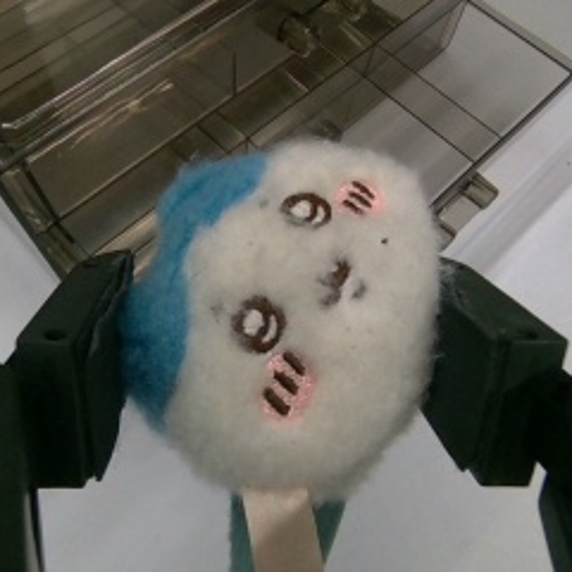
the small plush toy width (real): 5 cm
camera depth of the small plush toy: 7 cm
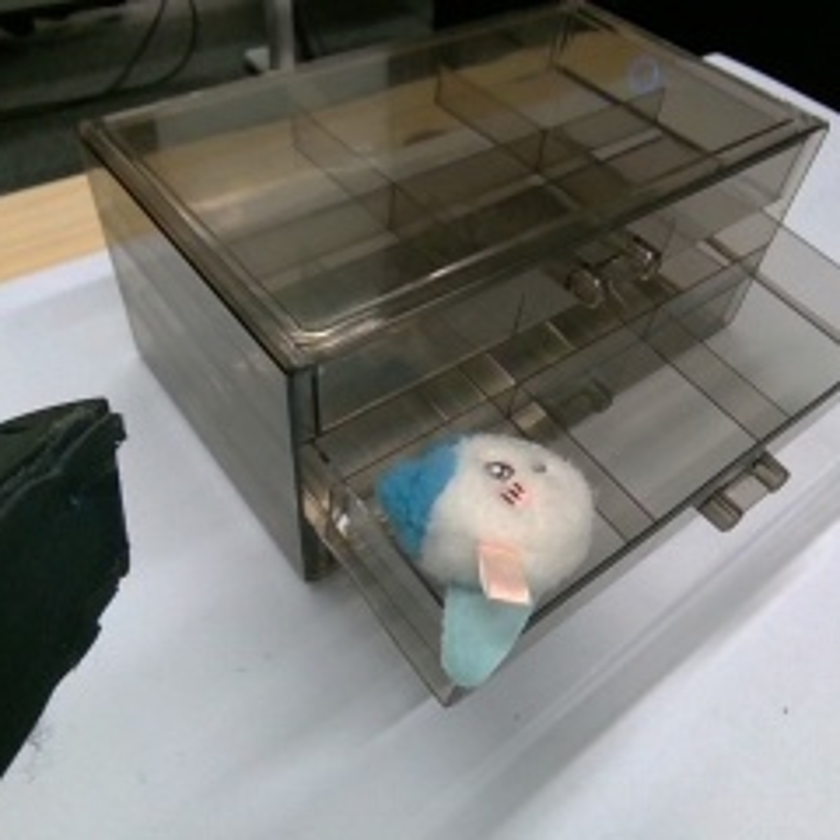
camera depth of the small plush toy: 19 cm
